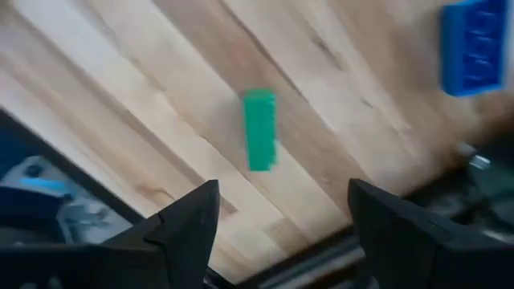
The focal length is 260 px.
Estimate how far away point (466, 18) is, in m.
0.172
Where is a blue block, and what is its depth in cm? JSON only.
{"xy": [474, 46], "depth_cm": 17.9}
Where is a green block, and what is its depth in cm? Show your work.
Pixel: (259, 129)
Edges: (259, 88), (260, 171)
Size in the image = √((260 − 259)² + (171 − 88)²) = 83 px
Real size ≈ 7.2 cm
Depth = focal length × real size / size in the image = 260 × 7.2 / 83 = 22.6 cm
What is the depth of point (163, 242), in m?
0.060
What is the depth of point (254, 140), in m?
0.214
